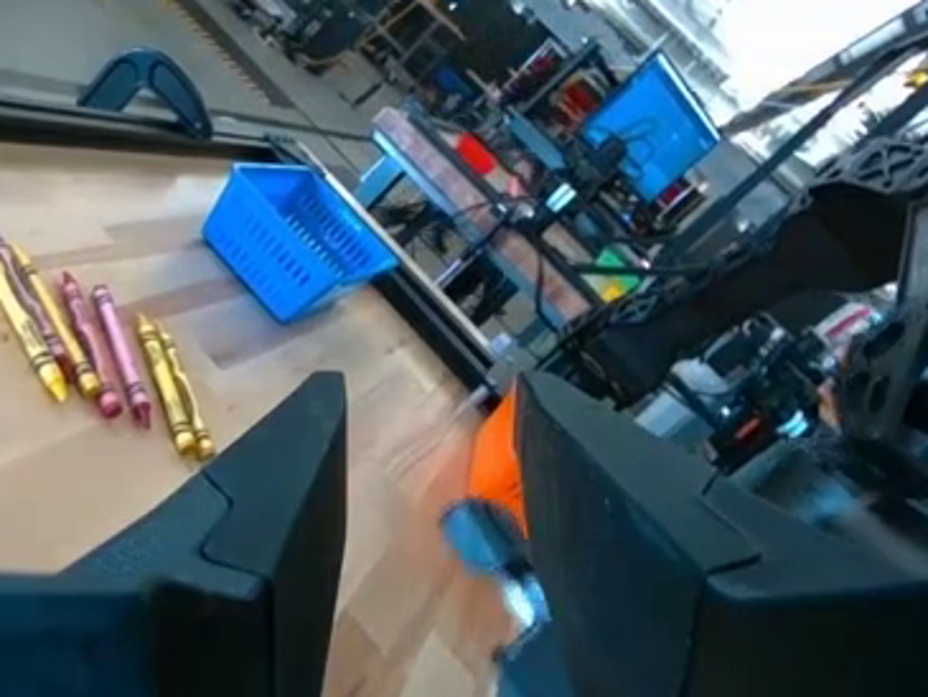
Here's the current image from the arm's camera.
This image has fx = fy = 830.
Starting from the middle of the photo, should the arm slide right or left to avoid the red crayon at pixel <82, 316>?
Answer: right
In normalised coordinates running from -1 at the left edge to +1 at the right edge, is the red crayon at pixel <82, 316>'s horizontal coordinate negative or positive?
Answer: negative
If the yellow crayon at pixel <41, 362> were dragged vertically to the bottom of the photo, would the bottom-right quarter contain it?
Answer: no
